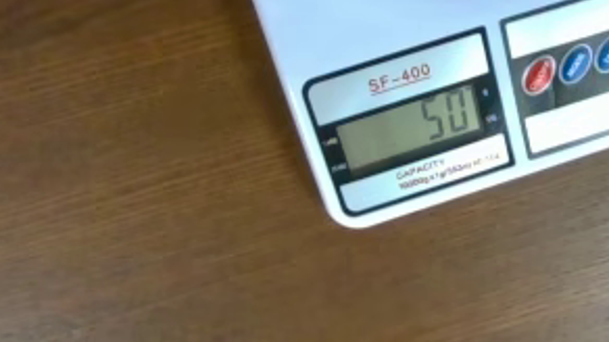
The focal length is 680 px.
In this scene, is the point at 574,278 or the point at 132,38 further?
the point at 574,278

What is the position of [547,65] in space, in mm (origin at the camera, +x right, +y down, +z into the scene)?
(89, -39, 238)

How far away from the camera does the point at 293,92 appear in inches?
9.44

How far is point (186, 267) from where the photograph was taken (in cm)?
28.2

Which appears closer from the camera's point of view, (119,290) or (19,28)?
(19,28)

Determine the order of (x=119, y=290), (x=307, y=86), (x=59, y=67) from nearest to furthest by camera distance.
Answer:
(x=307, y=86) < (x=59, y=67) < (x=119, y=290)

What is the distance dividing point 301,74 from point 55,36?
0.090 metres

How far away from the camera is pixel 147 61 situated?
0.855 ft

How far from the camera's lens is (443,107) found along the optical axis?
24.3cm

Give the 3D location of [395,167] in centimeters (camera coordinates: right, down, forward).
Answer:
(3.4, -0.1, 25.1)

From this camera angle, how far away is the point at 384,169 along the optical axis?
25.1 centimetres

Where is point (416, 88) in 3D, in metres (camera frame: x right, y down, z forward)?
(0.040, -0.030, 0.241)

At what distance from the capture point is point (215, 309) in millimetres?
287

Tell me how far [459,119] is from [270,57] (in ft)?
0.244

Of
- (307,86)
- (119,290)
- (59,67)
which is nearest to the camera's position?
(307,86)

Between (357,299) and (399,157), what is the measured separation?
0.070 meters

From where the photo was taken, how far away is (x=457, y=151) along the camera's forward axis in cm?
25.0

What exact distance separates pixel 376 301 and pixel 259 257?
52 mm

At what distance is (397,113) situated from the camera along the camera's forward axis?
0.244 m

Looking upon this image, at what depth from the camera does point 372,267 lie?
0.281 metres

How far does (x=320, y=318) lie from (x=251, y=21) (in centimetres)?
12.3

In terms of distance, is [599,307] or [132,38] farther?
[599,307]
